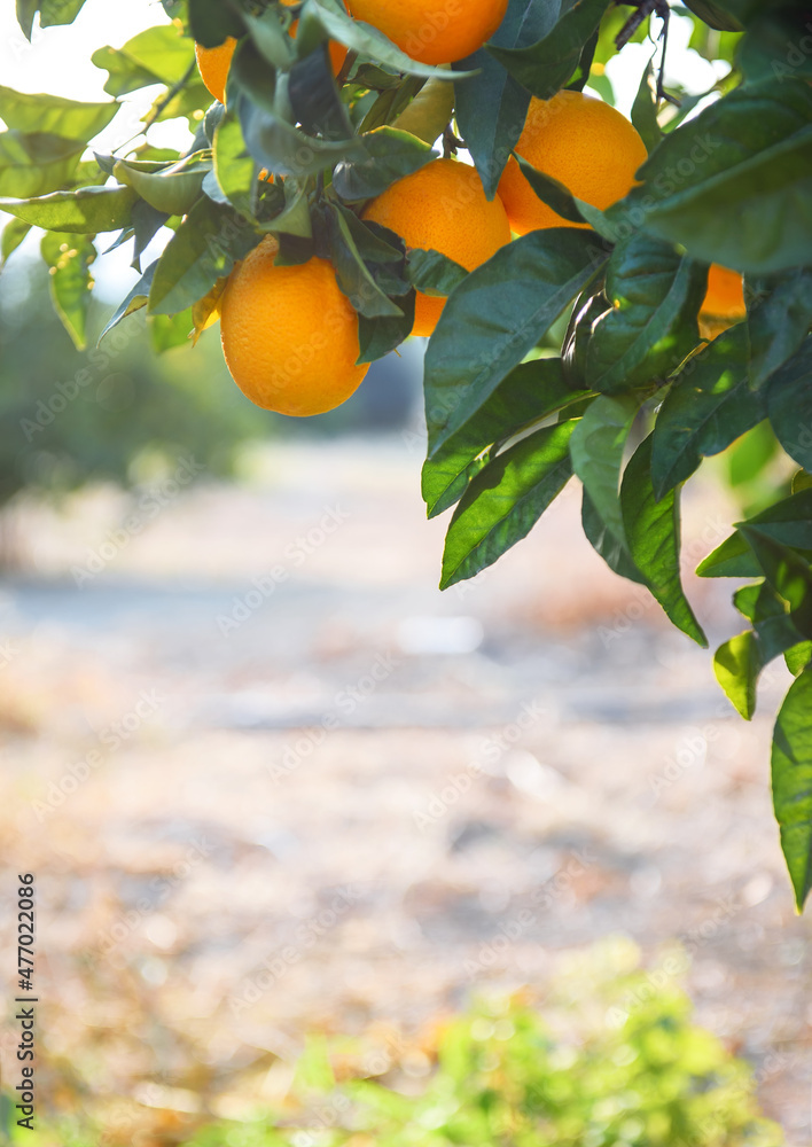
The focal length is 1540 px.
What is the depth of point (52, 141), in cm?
71.9
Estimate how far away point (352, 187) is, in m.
0.702
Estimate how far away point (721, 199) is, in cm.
52.9
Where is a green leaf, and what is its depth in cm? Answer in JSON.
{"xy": [501, 321], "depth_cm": 65.1}
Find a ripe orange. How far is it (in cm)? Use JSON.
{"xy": [289, 334], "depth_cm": 72.4}
